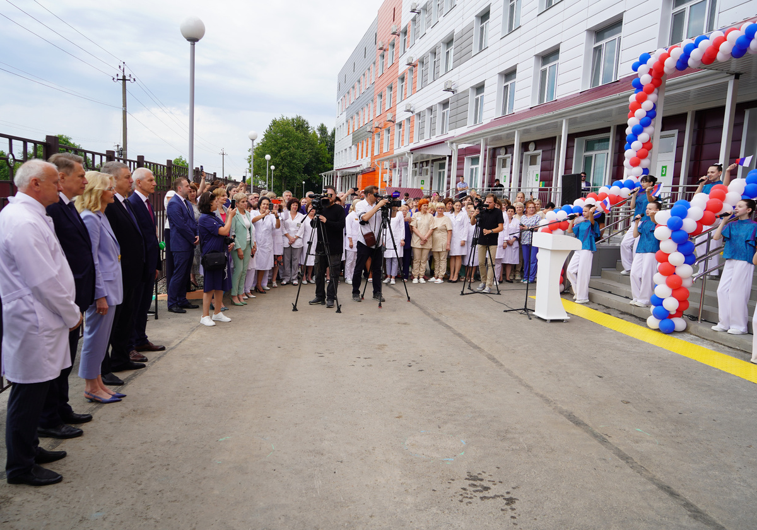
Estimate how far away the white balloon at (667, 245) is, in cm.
703.1
